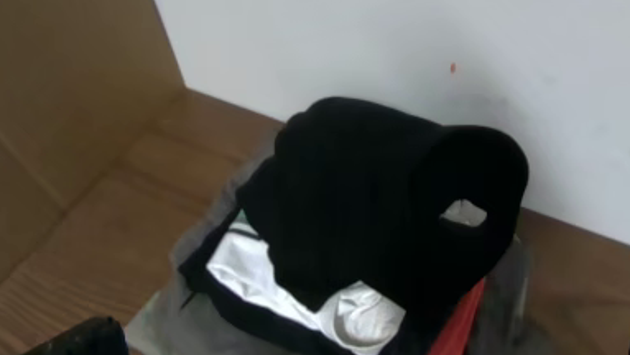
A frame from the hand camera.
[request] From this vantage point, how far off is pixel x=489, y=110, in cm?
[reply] 50 centimeters
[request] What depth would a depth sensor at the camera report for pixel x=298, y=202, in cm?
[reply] 44 centimeters
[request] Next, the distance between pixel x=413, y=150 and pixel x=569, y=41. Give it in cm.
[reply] 15 centimeters
